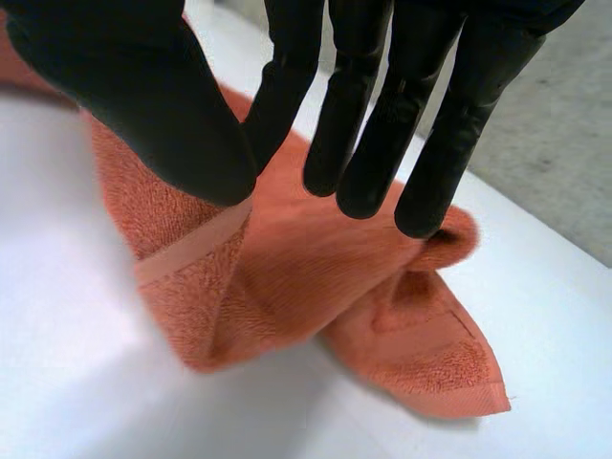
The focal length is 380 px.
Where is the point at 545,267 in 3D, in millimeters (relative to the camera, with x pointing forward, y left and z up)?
(479, -312, -53)

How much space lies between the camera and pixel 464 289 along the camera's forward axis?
14.94 inches

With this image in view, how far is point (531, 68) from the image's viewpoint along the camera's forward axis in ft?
1.837

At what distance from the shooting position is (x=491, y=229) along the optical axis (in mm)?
511

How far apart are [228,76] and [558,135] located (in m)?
0.514

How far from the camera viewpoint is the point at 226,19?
0.794 metres

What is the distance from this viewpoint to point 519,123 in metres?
0.589

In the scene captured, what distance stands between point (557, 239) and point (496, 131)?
19.4 centimetres

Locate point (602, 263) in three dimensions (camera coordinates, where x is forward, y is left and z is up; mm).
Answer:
(572, -460, -57)

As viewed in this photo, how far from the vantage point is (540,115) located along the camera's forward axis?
1.868 feet

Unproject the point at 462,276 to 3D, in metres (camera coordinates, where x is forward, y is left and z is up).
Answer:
(0.396, -0.168, -0.053)

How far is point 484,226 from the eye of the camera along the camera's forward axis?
0.512 m

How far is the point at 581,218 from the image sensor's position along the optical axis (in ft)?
1.877

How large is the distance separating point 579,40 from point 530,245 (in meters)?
0.293

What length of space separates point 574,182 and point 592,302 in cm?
20.8

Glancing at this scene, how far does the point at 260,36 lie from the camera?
804 millimetres

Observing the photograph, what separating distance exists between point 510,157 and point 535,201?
0.082m
